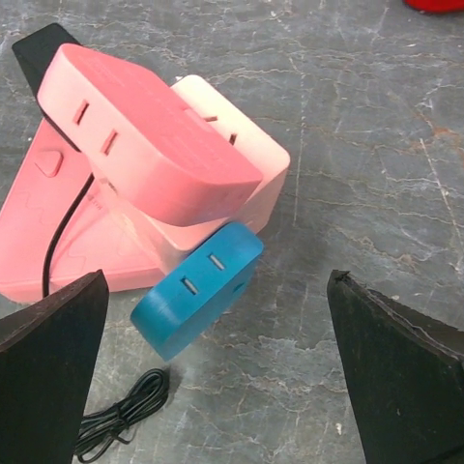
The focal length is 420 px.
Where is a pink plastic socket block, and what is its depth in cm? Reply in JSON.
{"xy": [173, 168], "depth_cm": 10.2}
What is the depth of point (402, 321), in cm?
9.6
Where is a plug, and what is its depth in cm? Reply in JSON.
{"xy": [185, 304], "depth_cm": 14.0}
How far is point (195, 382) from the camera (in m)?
0.224
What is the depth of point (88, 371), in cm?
12.8
